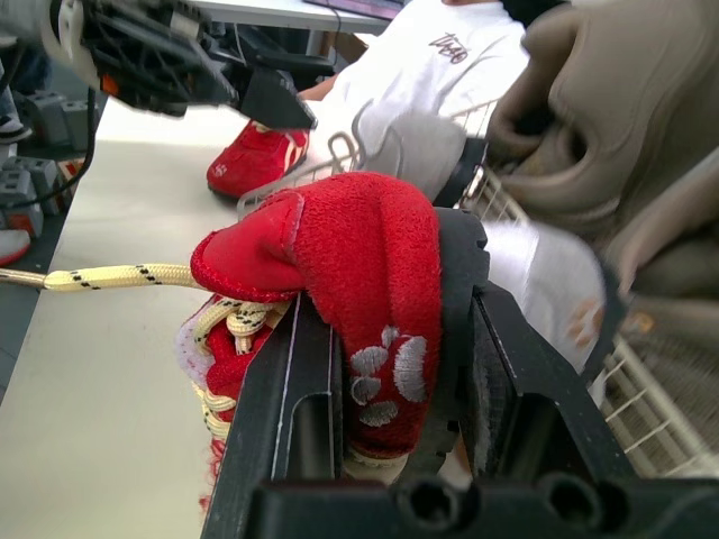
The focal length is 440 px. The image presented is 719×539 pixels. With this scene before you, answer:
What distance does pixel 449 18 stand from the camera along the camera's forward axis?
0.83m

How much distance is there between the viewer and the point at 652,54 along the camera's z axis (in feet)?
0.52

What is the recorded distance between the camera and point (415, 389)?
3.06 inches

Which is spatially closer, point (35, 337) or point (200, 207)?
point (35, 337)

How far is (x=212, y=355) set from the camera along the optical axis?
9.9 cm

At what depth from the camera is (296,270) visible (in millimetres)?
80

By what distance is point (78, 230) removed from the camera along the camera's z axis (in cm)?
39.8

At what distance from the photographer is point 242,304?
9.3cm

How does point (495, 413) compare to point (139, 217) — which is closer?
point (495, 413)

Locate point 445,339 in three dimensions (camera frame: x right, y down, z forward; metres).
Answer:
(0.016, 0.013, 0.082)

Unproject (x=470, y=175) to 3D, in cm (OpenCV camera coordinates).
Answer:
(5.9, -5.0, 23.7)

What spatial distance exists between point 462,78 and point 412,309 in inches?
32.58

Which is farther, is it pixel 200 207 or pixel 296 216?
pixel 200 207

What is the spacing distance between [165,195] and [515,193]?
1.204 feet

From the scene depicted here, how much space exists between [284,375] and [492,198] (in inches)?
7.45

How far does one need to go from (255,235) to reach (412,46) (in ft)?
2.93

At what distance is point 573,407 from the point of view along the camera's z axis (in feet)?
0.20

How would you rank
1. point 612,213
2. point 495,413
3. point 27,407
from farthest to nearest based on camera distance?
point 27,407, point 612,213, point 495,413

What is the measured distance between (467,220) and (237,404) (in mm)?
62

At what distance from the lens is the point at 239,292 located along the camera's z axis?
86 millimetres

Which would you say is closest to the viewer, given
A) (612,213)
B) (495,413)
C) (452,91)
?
(495,413)

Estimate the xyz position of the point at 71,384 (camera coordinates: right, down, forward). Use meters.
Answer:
(-0.191, 0.077, 0.289)

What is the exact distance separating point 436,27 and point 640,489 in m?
0.93
